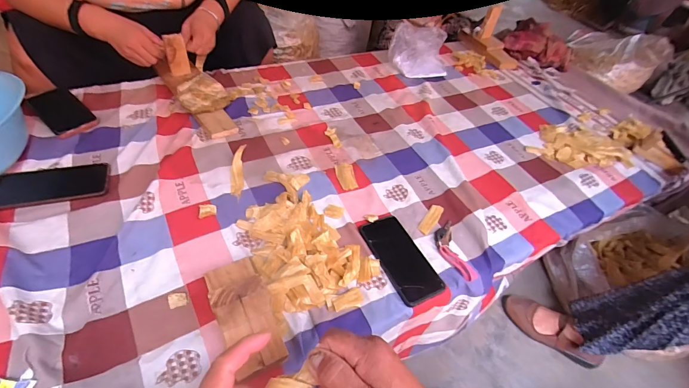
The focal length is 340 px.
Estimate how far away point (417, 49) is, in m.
1.01
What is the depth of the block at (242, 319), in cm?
45.0
